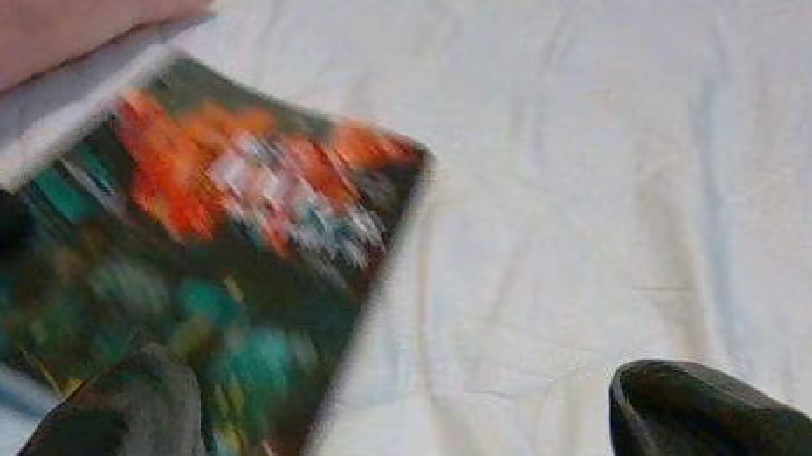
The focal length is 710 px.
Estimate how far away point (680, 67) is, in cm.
46.4
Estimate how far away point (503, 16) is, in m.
0.497
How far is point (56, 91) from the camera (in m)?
0.384
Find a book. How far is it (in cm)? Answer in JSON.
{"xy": [219, 222], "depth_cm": 29.0}
